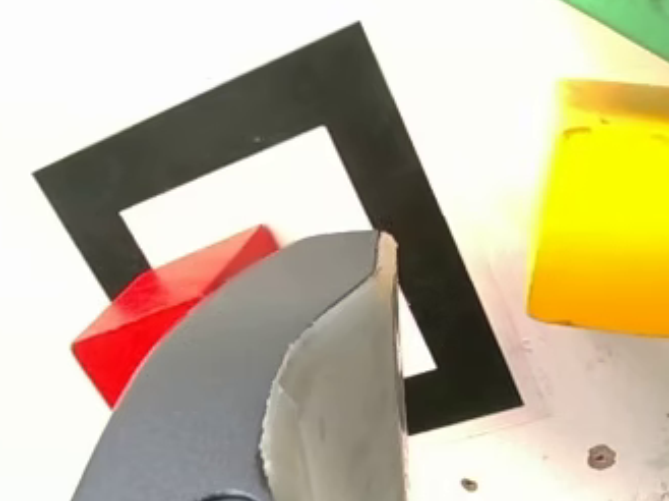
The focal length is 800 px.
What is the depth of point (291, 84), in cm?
18.5
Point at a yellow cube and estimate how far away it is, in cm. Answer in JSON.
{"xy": [665, 176], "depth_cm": 13.9}
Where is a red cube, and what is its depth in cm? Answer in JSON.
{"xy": [169, 292], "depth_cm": 18.5}
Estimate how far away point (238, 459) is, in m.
0.08
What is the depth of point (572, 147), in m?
0.14
